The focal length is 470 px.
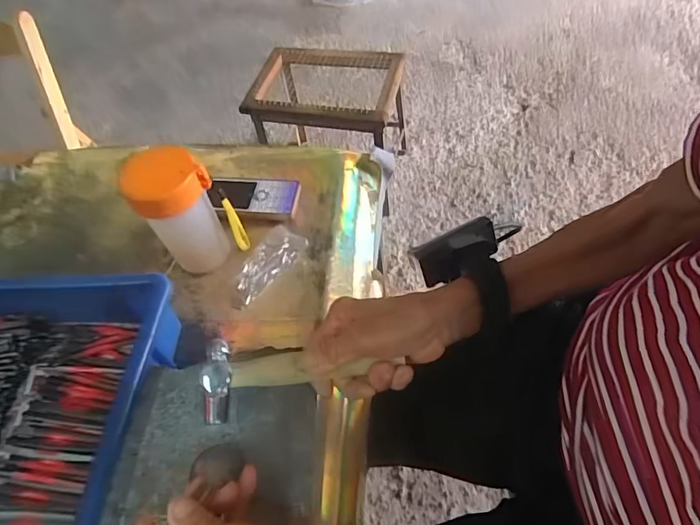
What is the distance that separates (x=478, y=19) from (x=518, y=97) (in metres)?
0.469

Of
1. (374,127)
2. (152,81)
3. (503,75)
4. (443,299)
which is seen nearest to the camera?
(443,299)

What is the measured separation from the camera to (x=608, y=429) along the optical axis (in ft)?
1.011

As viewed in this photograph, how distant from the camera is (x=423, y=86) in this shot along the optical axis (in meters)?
1.540

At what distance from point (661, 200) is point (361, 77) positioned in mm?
1379

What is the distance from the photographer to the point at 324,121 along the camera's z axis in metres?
1.063

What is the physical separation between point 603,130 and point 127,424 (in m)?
1.397

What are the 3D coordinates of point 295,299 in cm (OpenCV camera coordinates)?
(-5.7, 3.9, 49.3)

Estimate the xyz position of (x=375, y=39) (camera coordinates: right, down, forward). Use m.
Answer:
(0.094, -0.805, 1.706)

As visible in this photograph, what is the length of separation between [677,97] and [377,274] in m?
1.311

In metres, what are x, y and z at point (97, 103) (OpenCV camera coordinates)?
(-0.918, -0.577, 1.740)

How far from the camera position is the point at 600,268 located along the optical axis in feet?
1.131

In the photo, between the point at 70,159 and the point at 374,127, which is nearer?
the point at 70,159

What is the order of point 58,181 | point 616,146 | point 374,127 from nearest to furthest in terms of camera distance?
point 58,181 < point 374,127 < point 616,146

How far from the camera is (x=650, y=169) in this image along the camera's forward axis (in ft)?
4.007

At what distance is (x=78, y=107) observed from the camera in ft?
5.632

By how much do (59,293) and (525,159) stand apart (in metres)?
1.183

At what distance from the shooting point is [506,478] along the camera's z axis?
0.462 m

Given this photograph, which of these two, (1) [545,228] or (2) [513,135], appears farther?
(2) [513,135]

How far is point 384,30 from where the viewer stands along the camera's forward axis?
171.6 cm

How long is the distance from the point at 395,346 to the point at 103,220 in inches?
17.74

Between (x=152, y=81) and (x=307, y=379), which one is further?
(x=152, y=81)

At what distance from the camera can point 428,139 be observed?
4.594 feet
